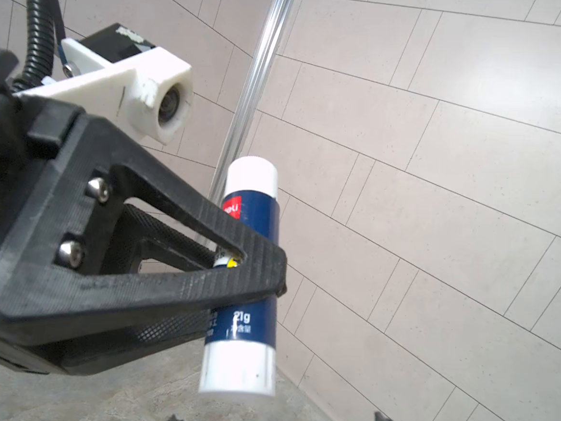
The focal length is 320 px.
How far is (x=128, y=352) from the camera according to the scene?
0.373ft

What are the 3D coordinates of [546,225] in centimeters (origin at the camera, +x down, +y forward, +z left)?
(2.4, 48.2, -39.3)

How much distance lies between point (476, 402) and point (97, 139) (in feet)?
2.061

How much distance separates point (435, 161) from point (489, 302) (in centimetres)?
23.5

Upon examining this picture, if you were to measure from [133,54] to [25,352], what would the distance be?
13.0 cm

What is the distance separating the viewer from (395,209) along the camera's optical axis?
608mm

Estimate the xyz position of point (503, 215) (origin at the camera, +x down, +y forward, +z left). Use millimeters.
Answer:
(10, 514, -351)

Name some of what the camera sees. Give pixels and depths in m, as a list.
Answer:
- blue-and-white glue stick [253,321]: 0.104 m

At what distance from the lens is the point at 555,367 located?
1.477ft

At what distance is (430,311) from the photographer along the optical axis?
1.814 feet

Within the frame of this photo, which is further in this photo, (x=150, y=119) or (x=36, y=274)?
(x=150, y=119)

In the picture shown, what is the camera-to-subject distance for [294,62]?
0.777 m

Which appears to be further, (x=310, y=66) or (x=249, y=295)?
(x=310, y=66)

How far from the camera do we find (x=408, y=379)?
1.828 ft

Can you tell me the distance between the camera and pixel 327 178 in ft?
2.286

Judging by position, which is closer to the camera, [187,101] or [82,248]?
[82,248]

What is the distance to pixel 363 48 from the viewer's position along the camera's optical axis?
68.4 cm

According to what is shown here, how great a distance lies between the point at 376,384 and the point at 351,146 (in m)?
0.438
